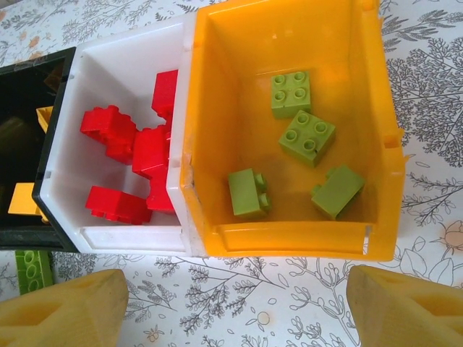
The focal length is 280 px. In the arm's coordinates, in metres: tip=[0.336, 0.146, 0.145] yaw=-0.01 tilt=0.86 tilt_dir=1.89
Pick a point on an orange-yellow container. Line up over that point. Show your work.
Orange-yellow container: at (289, 242)
Going straight down, the gripper lands at: (297, 279)
Offset right in the picture ≈ 0.003 m
Offset up in the picture ≈ 0.022 m
Picture right, in the arm's axes = (cos(yaw), sin(yaw)) = (cos(-0.01), sin(-0.01)) = (1.000, -0.010)
Picture up, in the arm's axes = (-sin(yaw), cos(yaw)) = (0.010, 1.000)
Move = offset right × picture right + offset up × picture up = 0.003 × (1.000, -0.010) + 0.022 × (0.010, 1.000) = (0.003, 0.022) m
Target = tip + move = (0.336, 0.146) + (0.003, 0.022) = (0.339, 0.168) m
Distance to move = √(0.003² + 0.022²) = 0.022 m
Lined up already (within 0.02 m)? 0.022 ≥ 0.02, so no
